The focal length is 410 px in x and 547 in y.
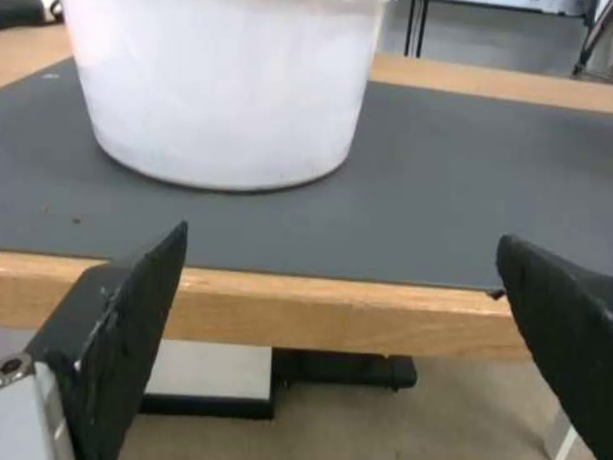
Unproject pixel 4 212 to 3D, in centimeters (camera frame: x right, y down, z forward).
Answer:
(-15.5, -0.6, 20.6)

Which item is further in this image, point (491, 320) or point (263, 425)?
point (263, 425)

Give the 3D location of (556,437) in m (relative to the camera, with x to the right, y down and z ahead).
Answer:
(0.709, 0.442, 1.122)

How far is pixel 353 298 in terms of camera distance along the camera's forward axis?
188 mm

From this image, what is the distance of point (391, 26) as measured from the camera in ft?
9.137

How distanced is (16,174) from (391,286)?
221 mm

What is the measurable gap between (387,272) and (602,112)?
56.6 cm

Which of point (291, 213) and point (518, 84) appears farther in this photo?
point (518, 84)

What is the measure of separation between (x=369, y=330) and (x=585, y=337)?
10.7 centimetres

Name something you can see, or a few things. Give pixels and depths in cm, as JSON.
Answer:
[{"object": "bowl", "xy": [218, 71], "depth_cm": 21.2}]

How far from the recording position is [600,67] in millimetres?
1931

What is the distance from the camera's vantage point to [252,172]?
0.802 ft

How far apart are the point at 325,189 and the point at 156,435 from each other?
3.178ft

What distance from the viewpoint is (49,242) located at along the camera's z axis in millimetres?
191

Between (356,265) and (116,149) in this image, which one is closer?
(356,265)

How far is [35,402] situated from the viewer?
0.225ft

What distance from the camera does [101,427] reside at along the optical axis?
81mm

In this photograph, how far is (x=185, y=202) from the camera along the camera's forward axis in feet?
0.767
